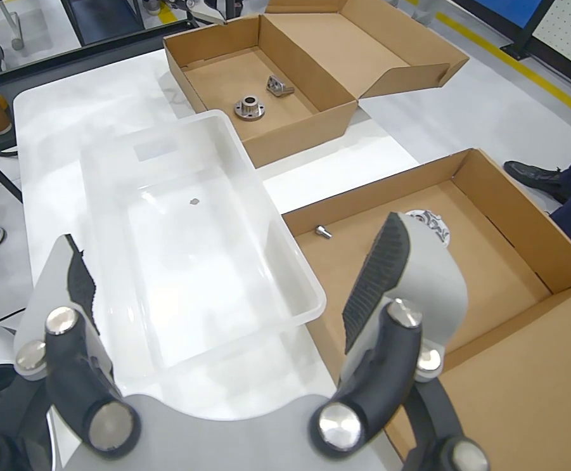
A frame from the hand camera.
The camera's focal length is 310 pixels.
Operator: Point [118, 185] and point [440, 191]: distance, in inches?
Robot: 19.5
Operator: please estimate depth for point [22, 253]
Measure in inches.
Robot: 37.6
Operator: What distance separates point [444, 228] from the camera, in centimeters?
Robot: 39.9
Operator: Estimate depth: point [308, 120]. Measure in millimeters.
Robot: 453
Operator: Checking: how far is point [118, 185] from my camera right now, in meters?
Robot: 0.421
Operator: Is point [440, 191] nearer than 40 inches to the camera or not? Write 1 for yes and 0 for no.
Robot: 1
